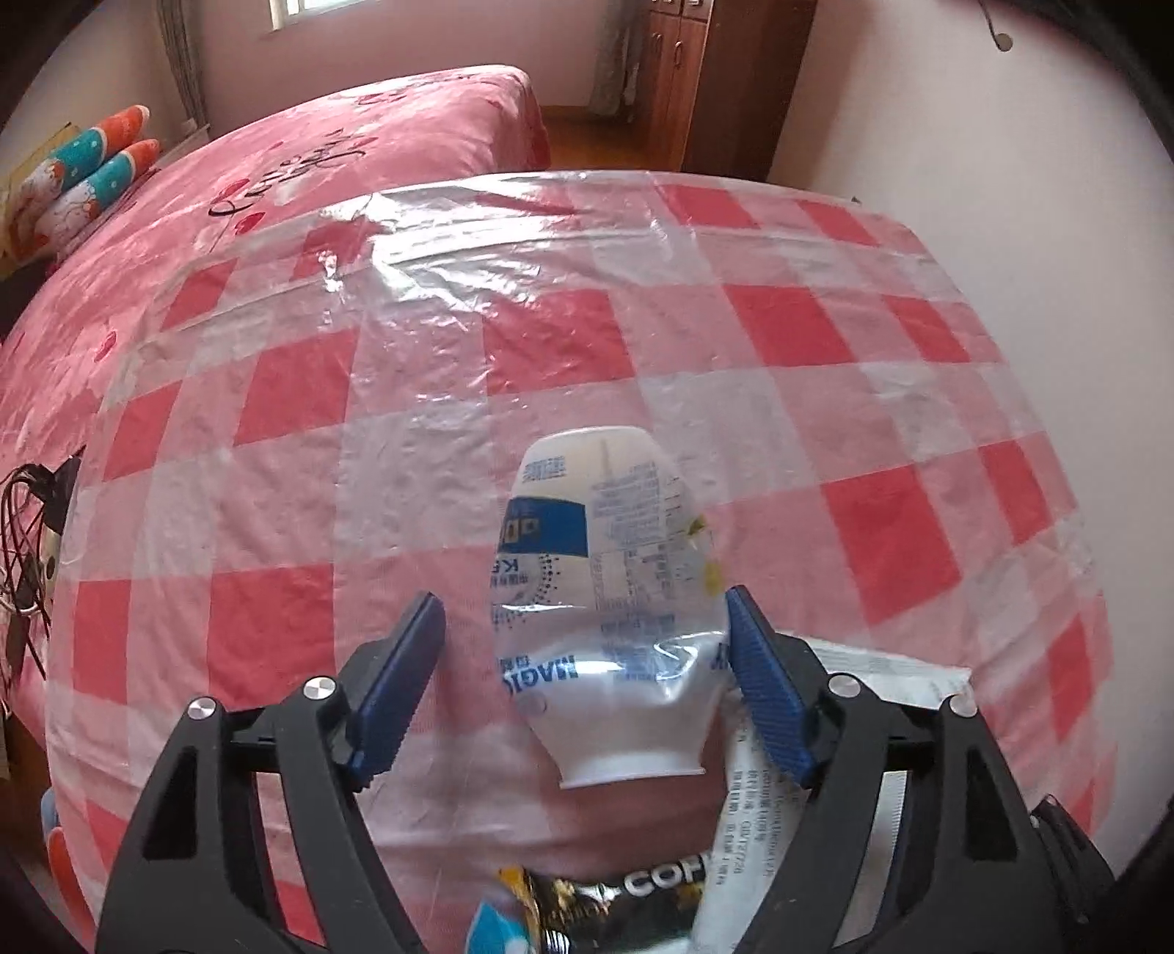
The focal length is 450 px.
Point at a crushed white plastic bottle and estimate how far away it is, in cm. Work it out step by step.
Pixel: (602, 587)
Endpoints: (491, 618), (724, 592)
Size in the image = √((724 − 491)² + (618 − 592)²) = 234 px
Physical size ≈ 5.8 cm
Depth = focal length × physical size ÷ size in the image = 450 × 5.8 ÷ 234 = 11.2 cm
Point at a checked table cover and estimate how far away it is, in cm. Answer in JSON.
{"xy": [793, 323], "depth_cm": 18.9}
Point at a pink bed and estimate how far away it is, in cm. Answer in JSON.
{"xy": [330, 147], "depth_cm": 52.7}
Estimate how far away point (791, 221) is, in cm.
24.0
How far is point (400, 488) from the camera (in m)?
0.141
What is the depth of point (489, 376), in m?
0.165
